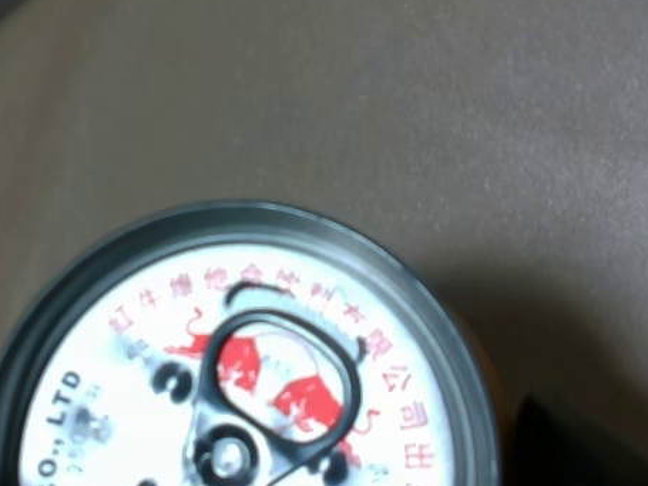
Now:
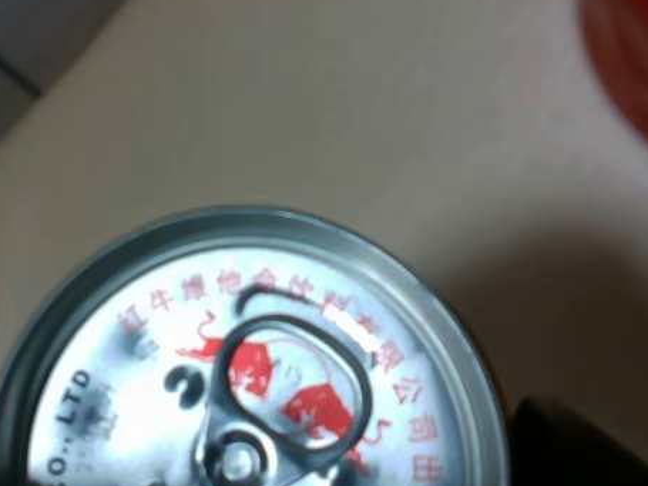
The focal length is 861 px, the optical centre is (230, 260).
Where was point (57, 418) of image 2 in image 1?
moved
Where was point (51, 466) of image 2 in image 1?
moved
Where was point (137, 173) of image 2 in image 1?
out of view
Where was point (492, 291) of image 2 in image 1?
out of view
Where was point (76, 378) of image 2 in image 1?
moved
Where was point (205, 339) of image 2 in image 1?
moved
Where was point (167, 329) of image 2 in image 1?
moved
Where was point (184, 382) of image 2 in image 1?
moved
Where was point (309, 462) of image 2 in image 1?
moved
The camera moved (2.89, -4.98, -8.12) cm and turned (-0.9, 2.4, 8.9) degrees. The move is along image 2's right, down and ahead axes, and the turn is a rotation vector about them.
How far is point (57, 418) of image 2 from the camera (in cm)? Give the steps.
In image 1: it moved, so can't triangulate
Depth by eye ≈ 10.4 cm
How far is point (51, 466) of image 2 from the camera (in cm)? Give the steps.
In image 1: it moved, so can't triangulate
Depth by eye ≈ 10.3 cm
